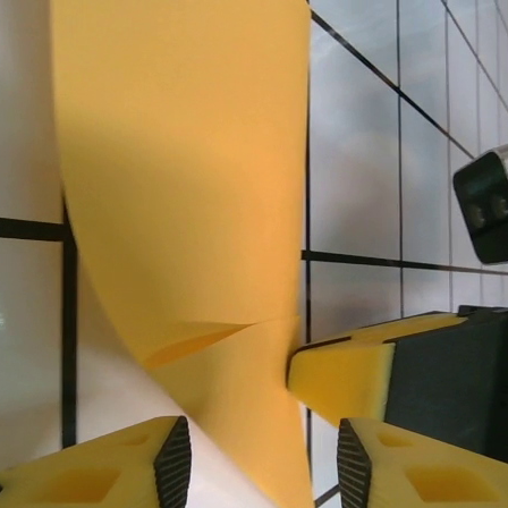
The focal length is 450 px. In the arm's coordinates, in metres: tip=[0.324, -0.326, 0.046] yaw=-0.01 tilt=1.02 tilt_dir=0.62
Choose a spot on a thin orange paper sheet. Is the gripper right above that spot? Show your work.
Thin orange paper sheet: pixel (183, 95)
Going straight down, the gripper lands at: (148, 411)
Offset right in the image ≈ 0.004 m
Offset up in the image ≈ 0.084 m
Image right, in the arm's axes = (cos(yaw), sin(yaw)) = (cos(-0.01), sin(-0.01)) = (1.000, -0.010)
Image up, in the arm's axes = (-sin(yaw), cos(yaw)) = (0.010, 1.000)
Move = offset right * image right + offset up * image up = 0.004 * (1.000, -0.010) + 0.084 * (0.010, 1.000) = (0.005, 0.084) m
Goal = tip + move = (0.324, -0.326) + (0.005, 0.084) = (0.329, -0.242) m
Distance to move = sqrt(0.005^2 + 0.084^2) = 0.084 m
Lined up (within 0.02 m)? 0.084 >= 0.02, so no
